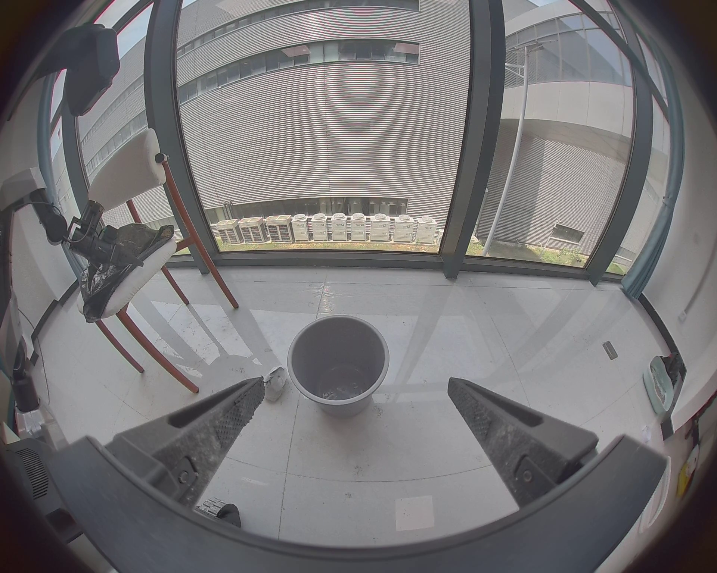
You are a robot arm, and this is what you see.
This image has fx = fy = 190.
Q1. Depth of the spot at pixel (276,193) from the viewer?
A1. about 0.42 m

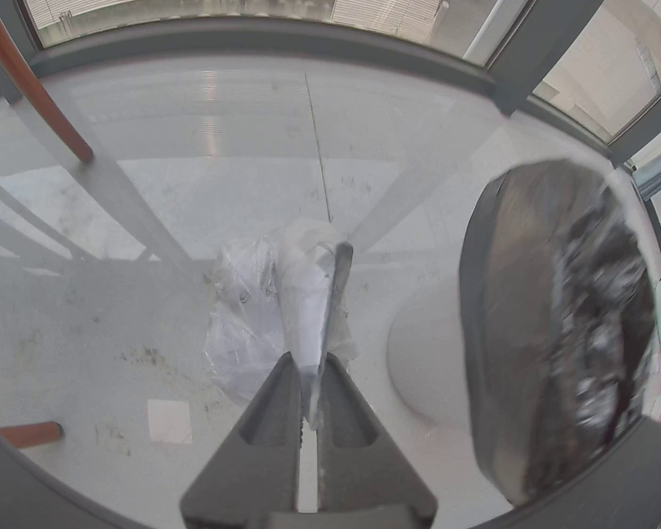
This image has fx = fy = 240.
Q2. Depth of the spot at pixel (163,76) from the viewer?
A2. about 0.34 m

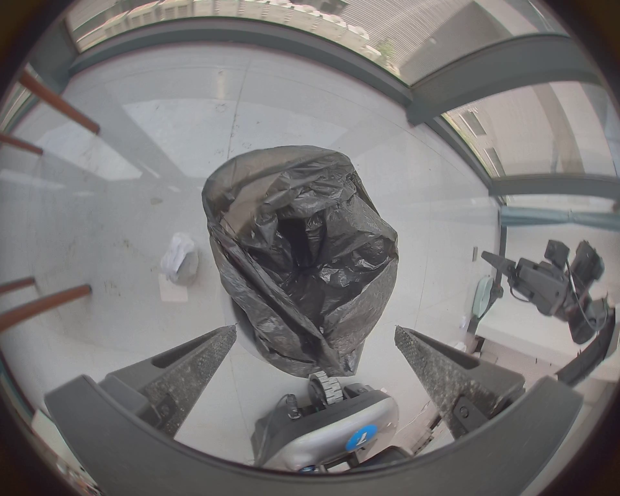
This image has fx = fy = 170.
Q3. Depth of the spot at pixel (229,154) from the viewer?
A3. about 0.34 m

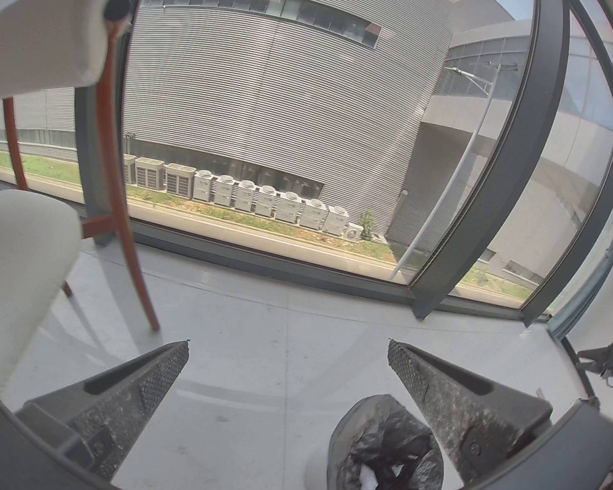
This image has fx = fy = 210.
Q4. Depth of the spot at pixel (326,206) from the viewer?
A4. about 0.79 m

